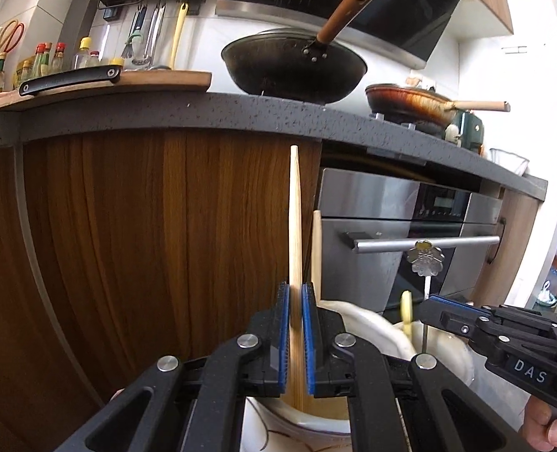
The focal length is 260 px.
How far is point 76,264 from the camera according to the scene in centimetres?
30.7

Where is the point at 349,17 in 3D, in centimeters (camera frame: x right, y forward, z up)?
(10.2, 28.5, 32.0)

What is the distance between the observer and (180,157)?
1.006ft

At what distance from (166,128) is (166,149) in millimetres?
30

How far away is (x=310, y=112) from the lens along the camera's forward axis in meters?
0.302

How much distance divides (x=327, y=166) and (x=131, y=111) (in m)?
0.292

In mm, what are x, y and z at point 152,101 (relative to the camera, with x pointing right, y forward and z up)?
(-149, 249, 145)

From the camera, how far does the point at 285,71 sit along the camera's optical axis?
46.1 cm

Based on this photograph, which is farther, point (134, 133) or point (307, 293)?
point (134, 133)

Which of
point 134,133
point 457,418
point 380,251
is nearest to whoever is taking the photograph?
point 457,418

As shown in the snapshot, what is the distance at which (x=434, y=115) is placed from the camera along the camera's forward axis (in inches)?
23.70

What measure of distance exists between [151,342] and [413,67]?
1.346 metres

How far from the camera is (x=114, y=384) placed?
395 mm

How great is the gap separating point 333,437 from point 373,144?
0.352 meters

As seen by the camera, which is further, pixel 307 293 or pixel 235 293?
pixel 235 293

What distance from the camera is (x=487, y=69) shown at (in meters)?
0.781

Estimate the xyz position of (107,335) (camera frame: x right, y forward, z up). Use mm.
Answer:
(-312, 358, -195)

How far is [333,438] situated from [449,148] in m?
0.479

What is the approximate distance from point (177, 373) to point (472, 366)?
192mm

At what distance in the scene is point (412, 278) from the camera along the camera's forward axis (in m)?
0.504

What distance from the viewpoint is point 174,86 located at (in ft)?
0.764

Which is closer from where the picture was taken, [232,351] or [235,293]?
[232,351]

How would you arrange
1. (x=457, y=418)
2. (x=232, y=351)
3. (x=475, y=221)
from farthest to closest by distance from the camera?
1. (x=475, y=221)
2. (x=232, y=351)
3. (x=457, y=418)
